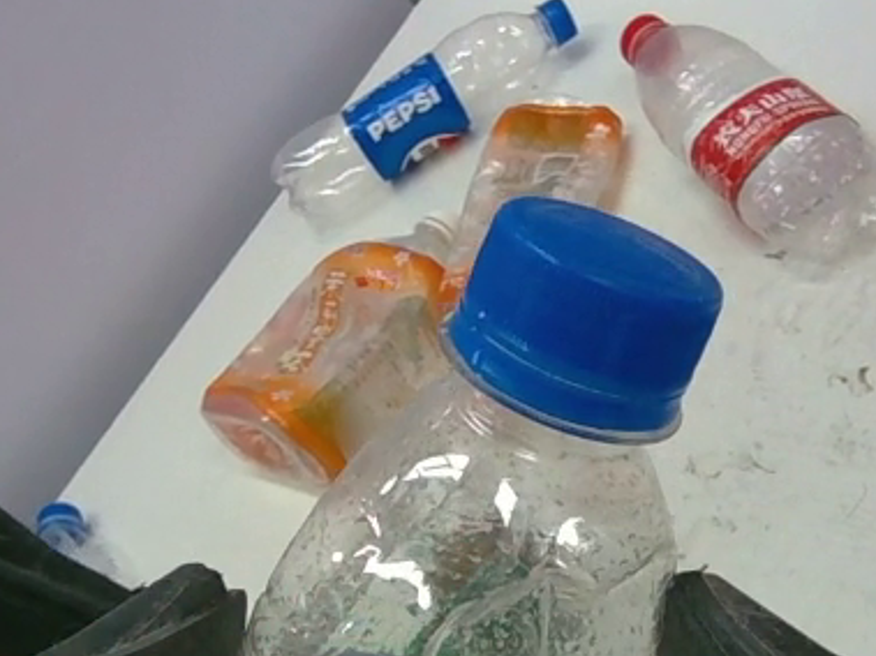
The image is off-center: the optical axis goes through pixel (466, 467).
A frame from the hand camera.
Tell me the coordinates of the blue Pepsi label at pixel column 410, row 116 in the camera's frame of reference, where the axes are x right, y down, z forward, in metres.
[-0.039, -0.240, 0.686]
